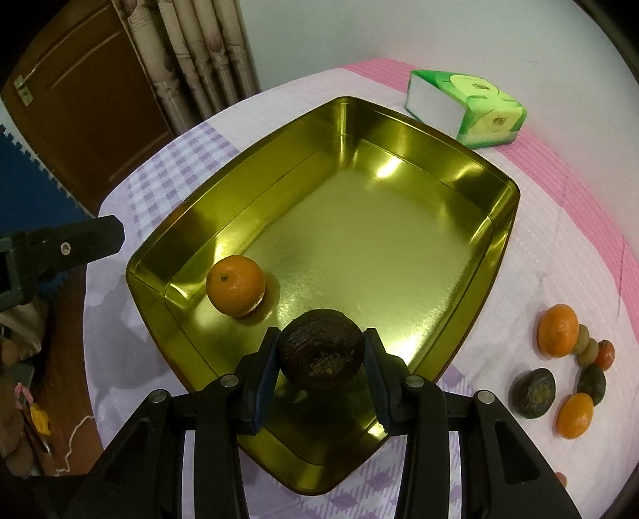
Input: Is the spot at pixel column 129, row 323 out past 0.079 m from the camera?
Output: Yep.
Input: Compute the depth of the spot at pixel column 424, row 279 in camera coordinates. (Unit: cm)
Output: 15.9 cm.
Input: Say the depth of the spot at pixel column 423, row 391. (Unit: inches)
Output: 2.7 in.
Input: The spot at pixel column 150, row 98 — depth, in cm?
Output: 65.4 cm.
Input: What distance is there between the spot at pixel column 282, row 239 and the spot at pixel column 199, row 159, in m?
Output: 0.159 m.
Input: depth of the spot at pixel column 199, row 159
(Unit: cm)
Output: 23.3 cm.
